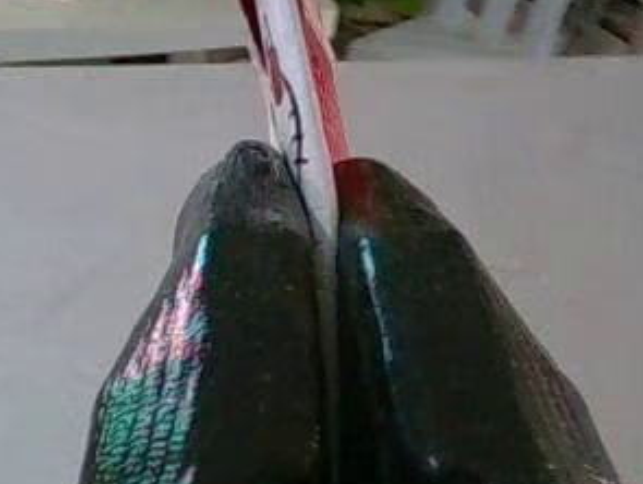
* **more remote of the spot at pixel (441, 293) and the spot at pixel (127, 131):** The spot at pixel (127, 131).
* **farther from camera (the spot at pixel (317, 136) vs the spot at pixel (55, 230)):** The spot at pixel (55, 230).
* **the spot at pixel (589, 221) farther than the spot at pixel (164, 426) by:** 12.3 inches.
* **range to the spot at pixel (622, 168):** 16.5 inches.
